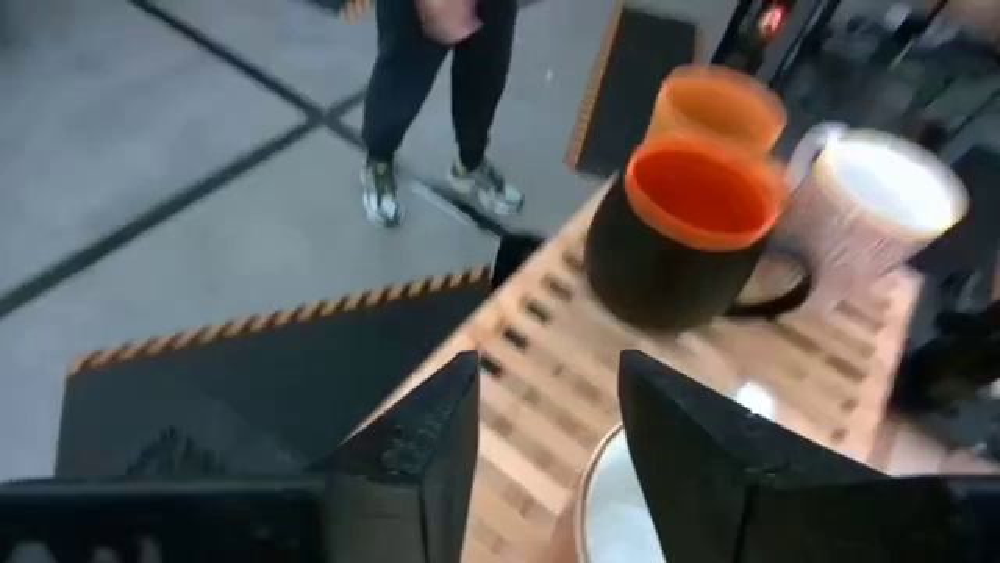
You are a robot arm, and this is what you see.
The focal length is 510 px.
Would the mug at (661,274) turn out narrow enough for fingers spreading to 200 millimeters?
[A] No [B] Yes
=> [B]
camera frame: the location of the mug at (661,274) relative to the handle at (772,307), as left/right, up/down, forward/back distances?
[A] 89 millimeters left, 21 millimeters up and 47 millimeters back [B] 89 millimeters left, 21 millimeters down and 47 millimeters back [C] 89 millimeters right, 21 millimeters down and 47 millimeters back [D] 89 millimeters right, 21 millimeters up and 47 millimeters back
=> [A]
